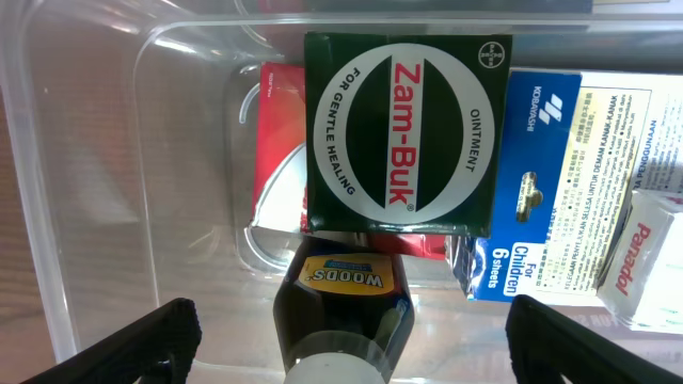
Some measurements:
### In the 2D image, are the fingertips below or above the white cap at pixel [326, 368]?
above

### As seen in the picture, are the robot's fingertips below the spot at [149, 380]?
no

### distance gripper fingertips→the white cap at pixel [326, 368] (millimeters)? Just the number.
14

